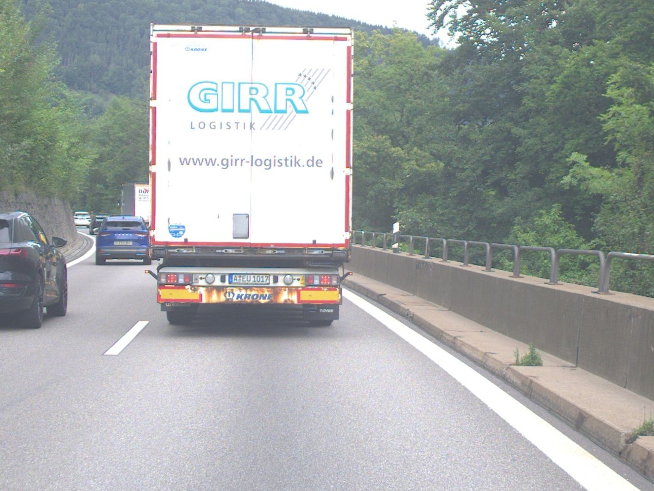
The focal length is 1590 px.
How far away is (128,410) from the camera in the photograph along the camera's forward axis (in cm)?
1268

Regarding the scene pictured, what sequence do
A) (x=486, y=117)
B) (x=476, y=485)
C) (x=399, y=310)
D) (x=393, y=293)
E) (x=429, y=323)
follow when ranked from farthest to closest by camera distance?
(x=486, y=117)
(x=393, y=293)
(x=399, y=310)
(x=429, y=323)
(x=476, y=485)

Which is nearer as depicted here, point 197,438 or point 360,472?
point 360,472

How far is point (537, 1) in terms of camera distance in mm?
59998

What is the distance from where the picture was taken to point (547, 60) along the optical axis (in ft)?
180

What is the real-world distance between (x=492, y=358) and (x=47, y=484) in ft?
27.4

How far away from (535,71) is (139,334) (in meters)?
36.0

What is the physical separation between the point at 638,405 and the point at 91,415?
4.26 metres

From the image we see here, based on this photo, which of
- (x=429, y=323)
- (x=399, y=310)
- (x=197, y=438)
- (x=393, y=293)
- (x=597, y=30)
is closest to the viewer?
(x=197, y=438)

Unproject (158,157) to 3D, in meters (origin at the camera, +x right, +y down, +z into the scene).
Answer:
(-2.04, -1.05, 19.13)

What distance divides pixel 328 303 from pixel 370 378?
13.6ft

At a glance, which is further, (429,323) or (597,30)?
(597,30)

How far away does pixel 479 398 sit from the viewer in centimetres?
1387

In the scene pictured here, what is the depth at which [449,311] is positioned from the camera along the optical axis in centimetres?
2477

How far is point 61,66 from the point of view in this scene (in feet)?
163

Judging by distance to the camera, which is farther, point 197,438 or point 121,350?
point 121,350

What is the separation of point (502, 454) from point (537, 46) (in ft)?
157

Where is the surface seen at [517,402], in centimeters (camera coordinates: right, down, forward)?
(162, 133, 1350)

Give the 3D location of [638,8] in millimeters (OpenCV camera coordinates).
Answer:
(10386, -7840, 52935)

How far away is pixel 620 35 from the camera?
5572 cm

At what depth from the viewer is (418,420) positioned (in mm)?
12348

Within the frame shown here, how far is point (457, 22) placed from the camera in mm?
62920

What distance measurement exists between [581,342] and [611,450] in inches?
199
